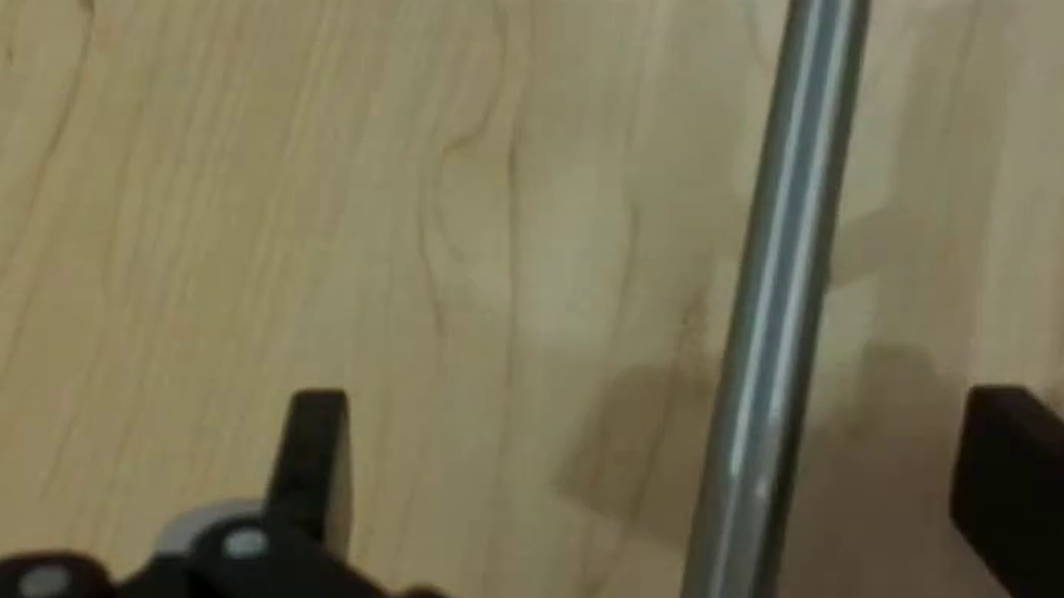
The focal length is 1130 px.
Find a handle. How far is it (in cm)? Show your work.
Location: (774, 312)
Edge pixels: (731, 316), (817, 331)
Size in pixels = √((817 − 731)² + (331 − 316)²) = 87 px
Physical size ≈ 1.2 cm
Depth = focal length × physical size ÷ size in pixels = 1130 × 1.2 ÷ 87 = 15.6 cm
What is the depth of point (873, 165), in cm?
19.4
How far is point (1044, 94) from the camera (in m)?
0.190
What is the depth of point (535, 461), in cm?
19.6
